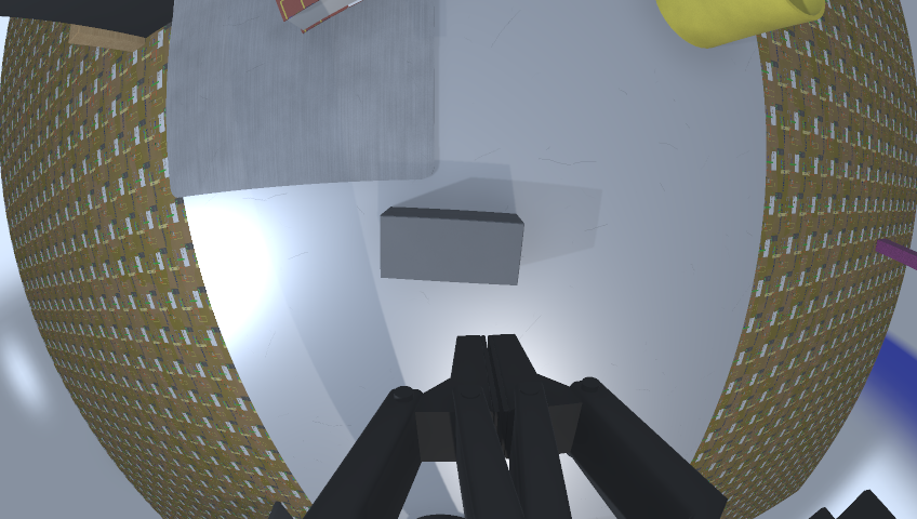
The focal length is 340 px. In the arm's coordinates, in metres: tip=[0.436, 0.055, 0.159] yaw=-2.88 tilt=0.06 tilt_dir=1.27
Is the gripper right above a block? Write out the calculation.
Block: at (450, 245)
Where the gripper would land: (474, 257)
Gap right in the image ≈ -0.016 m
Gap up in the image ≈ 0.007 m
Image right, in the arm's axes = (cos(yaw), sin(yaw)) = (cos(-2.88), sin(-2.88)) = (-0.966, -0.259)
Image up, in the arm's axes = (-sin(yaw), cos(yaw)) = (0.259, -0.966)
Move = gap right · image right + gap up · image up = -0.016 · (-0.966, -0.259) + 0.007 · (0.259, -0.966) = (0.017, -0.003) m
New position = tip + move = (0.436, 0.055) + (0.017, -0.003) = (0.453, 0.052) m
Distance to move = √(0.017² + (-0.003)²) = 0.017 m
Lined up (within 0.02 m)? 0.017 < 0.02, so yes
